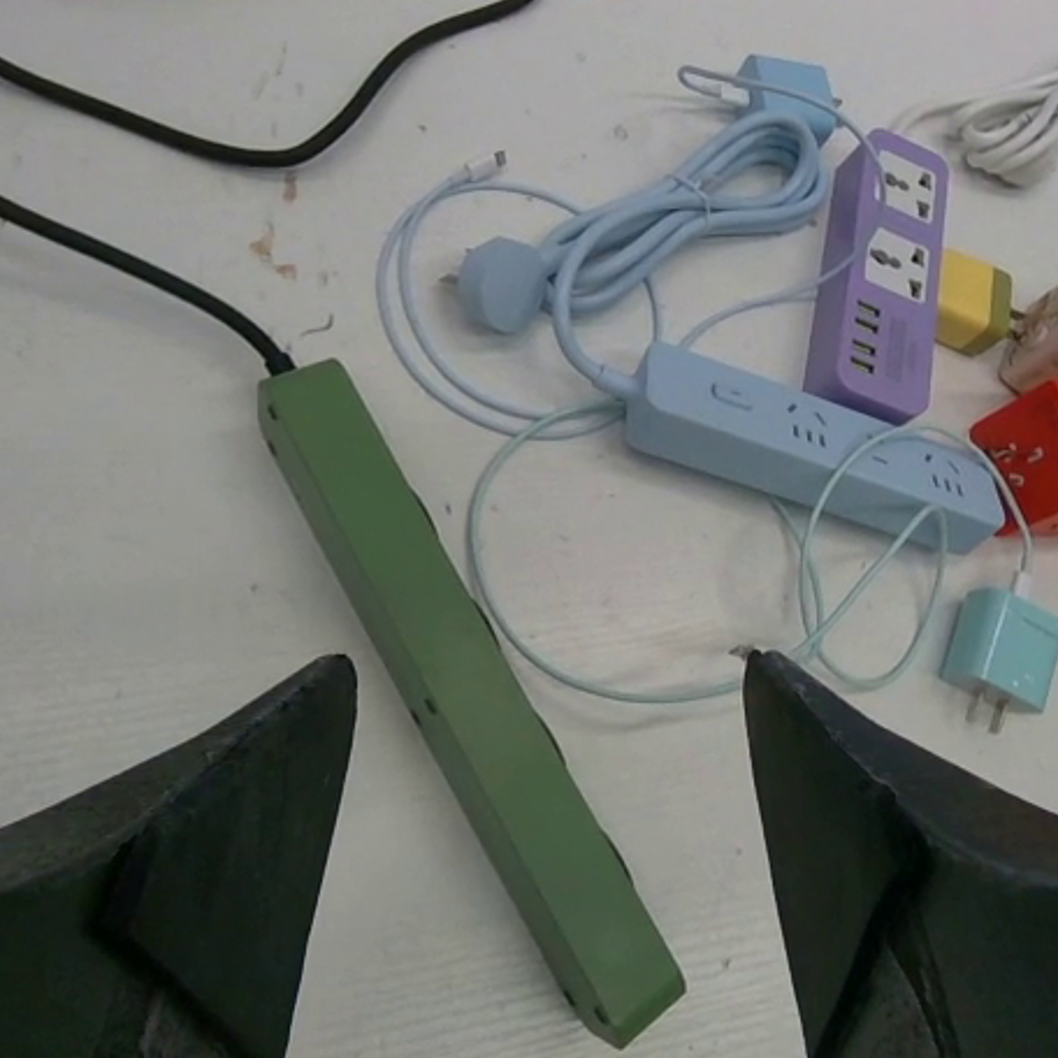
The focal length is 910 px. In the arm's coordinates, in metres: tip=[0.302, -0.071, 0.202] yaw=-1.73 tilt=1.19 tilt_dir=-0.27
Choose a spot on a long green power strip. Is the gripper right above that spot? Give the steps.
Long green power strip: pixel (564, 875)
Going straight down, the gripper lands at: (423, 747)
Error right in the picture ≈ 0.042 m
Error up in the picture ≈ -0.041 m
Picture right, in the arm's axes = (cos(yaw), sin(yaw)) = (cos(-1.73), sin(-1.73)) = (-0.159, -0.987)
Picture up, in the arm's axes = (-sin(yaw), cos(yaw)) = (0.987, -0.159)
Move = error right · picture right + error up · picture up = 0.042 · (-0.159, -0.987) + (-0.041) · (0.987, -0.159) = (-0.047, -0.035) m
Goal = tip + move = (0.302, -0.071) + (-0.047, -0.035) = (0.255, -0.106) m
Distance to move = √((-0.047)² + (-0.035)²) = 0.059 m
Lined up (within 0.02 m)? 0.059 ≥ 0.02, so no
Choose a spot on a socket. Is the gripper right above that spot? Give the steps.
Socket: pixel (873, 330)
Going straight down, the gripper lands at: (423, 747)
Error right in the picture ≈ 0.192 m
Error up in the picture ≈ 0.191 m
Picture right, in the arm's axes = (cos(yaw), sin(yaw)) = (cos(-1.73), sin(-1.73)) = (-0.159, -0.987)
Picture up, in the arm's axes = (-sin(yaw), cos(yaw)) = (0.987, -0.159)
Move = error right · picture right + error up · picture up = 0.192 · (-0.159, -0.987) + 0.191 · (0.987, -0.159) = (0.158, -0.220) m
Goal = tip + move = (0.302, -0.071) + (0.158, -0.220) = (0.460, -0.291) m
Distance to move = √(0.158² + (-0.220)²) = 0.271 m
Lined up (within 0.02 m)? 0.271 ≥ 0.02, so no
